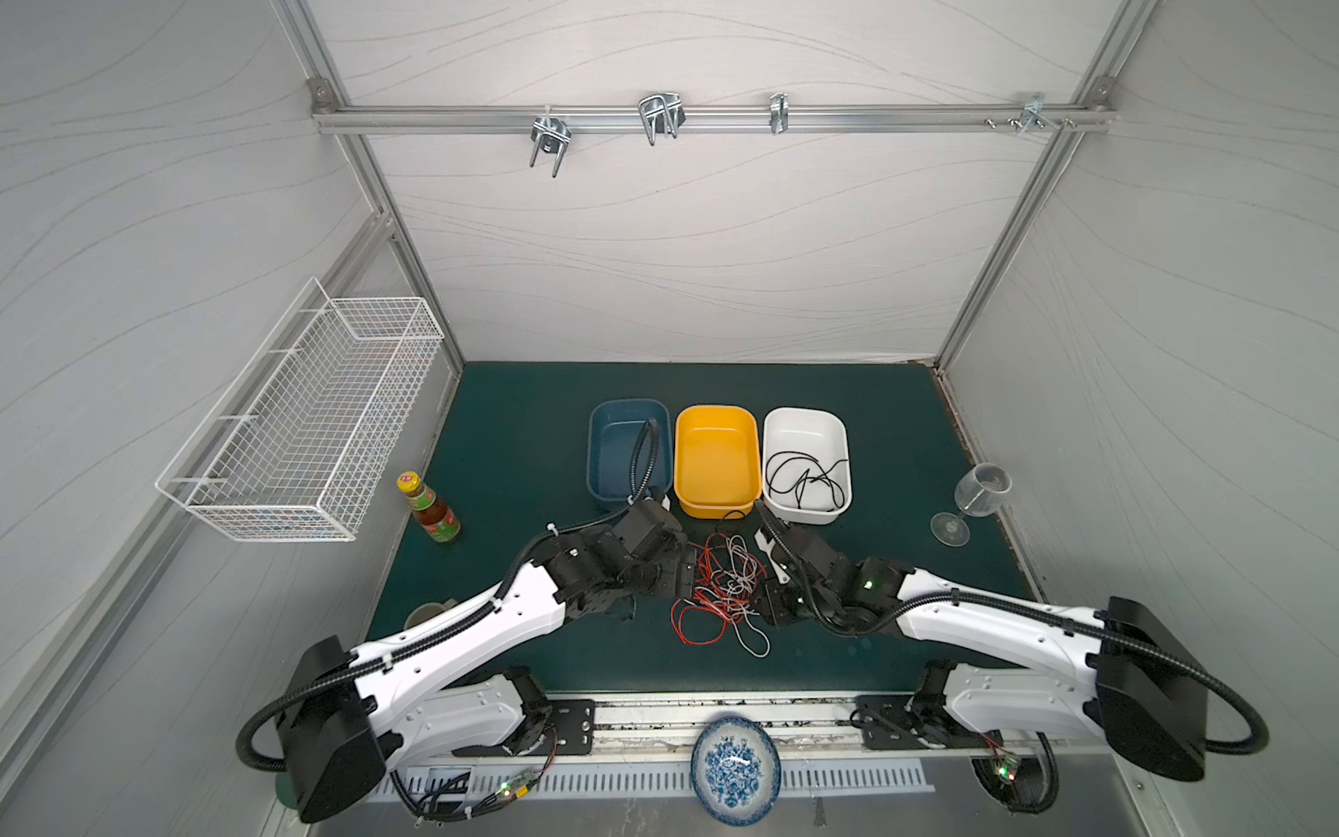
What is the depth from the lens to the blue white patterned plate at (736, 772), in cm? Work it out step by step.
Opposite edges: (690, 772), (781, 772)
True span ≈ 12.2 cm
Span in pixels = 781 − 690 = 91 px
Focal length ≈ 510 px
Depth = focal length × true span ÷ span in pixels = 510 × 12.2 ÷ 91 = 68.4 cm
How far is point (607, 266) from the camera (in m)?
1.064
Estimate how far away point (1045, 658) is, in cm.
46.4
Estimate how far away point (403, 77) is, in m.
0.797
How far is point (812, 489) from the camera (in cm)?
100.4
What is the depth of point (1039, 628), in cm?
47.7
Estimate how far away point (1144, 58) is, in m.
0.755
